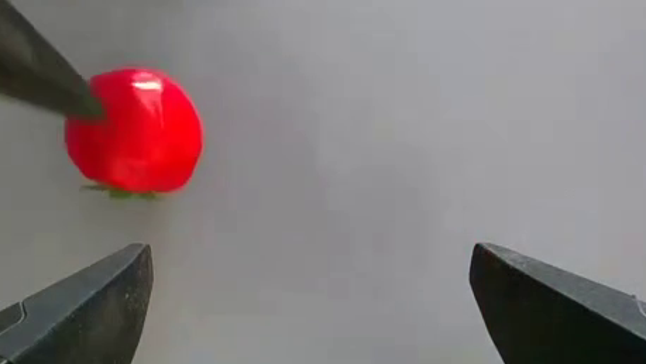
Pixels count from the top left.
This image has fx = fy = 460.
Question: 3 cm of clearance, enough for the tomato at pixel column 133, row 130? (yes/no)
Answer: No

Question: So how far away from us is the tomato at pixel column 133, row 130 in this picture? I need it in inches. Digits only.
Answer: 8.1

